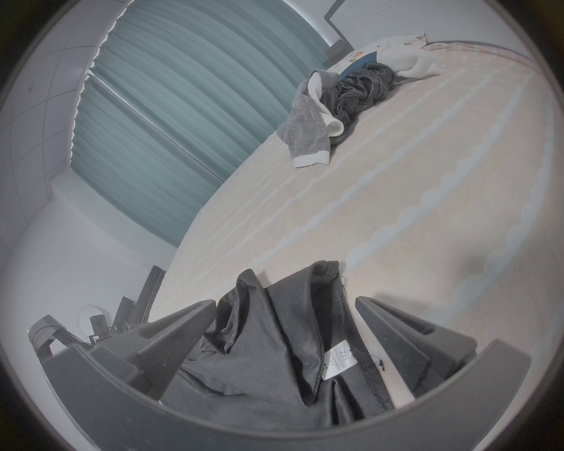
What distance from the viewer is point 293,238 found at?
20.7 cm

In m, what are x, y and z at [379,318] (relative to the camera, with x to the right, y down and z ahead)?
(0.050, 0.047, 0.062)

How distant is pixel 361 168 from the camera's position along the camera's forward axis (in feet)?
0.616

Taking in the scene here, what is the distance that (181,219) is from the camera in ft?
6.428

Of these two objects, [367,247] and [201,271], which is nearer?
[367,247]

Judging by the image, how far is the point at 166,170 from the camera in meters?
1.474

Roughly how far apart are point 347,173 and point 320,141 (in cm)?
9.6

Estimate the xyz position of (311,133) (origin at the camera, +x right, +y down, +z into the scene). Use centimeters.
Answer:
(5.8, -17.7, 26.5)

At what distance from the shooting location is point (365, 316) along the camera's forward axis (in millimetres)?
76

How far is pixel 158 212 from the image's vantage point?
5.974 ft

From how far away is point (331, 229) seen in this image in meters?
0.169

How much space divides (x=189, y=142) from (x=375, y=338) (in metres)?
1.877

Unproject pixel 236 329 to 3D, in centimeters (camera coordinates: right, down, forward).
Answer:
(-5.9, 13.6, 17.2)

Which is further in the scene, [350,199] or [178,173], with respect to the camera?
[178,173]

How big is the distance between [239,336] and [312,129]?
1.174 feet

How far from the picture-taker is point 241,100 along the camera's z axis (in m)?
1.129

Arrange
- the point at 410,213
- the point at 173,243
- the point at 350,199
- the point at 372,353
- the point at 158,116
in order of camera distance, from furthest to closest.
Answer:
1. the point at 173,243
2. the point at 158,116
3. the point at 350,199
4. the point at 410,213
5. the point at 372,353

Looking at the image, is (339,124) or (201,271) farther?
(201,271)

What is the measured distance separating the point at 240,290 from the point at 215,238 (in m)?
0.327

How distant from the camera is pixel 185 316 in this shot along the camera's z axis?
0.063 metres

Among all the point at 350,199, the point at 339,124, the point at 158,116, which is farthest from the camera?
the point at 158,116

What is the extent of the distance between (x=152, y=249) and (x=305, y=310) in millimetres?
2797

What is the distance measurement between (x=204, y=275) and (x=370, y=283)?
39.5 centimetres
